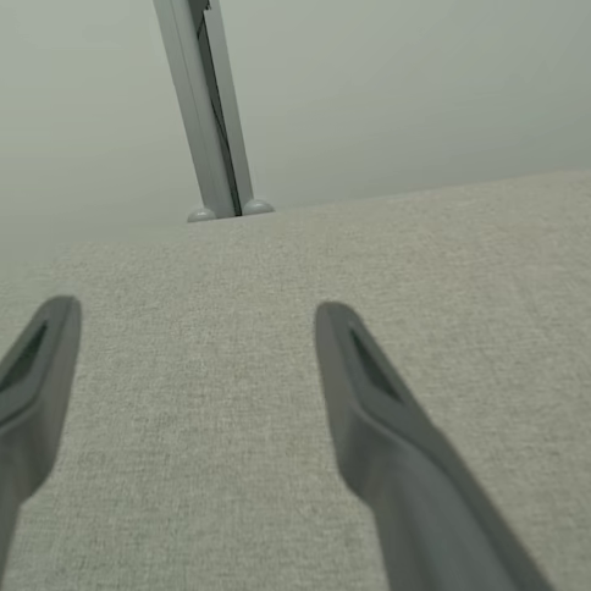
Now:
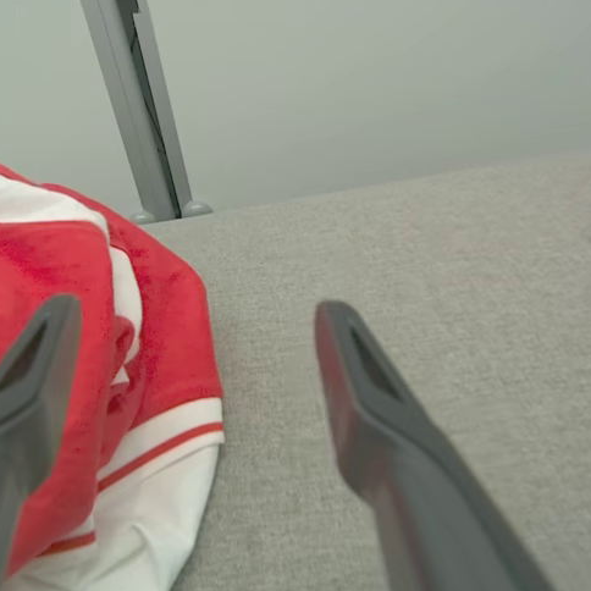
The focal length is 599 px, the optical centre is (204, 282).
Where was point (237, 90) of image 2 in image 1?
[305, 89]
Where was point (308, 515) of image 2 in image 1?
hidden
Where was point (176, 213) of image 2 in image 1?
[236, 211]
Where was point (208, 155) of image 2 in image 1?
[271, 154]
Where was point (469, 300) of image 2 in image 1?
[564, 305]
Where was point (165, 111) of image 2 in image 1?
[231, 109]
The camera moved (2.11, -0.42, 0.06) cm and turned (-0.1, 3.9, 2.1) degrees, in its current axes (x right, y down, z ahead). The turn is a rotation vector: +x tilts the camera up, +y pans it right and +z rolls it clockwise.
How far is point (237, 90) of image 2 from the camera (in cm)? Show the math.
Same point in image 1: (305, 89)
Lens distortion: small
With the camera's turn undone = (305, 89) rotated by (0.1, -3.9, -2.1) degrees = (256, 87)
Disparity in x = 256 - 237 = 19 px
Pixels from centre = 256 - 204 = 52 px
Depth = (focal length · move right - pixels from centre · move ahead) / disparity = (599 · 2.11 - 52 · 0.06) / 19 = (1263.89 - 3.12) / 19 = 1260.77 / 19 = 66.4 cm
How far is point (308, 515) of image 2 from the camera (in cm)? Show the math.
Same point in image 1: hidden, so can't triangulate
Depth by eye ≈ 20.0 cm
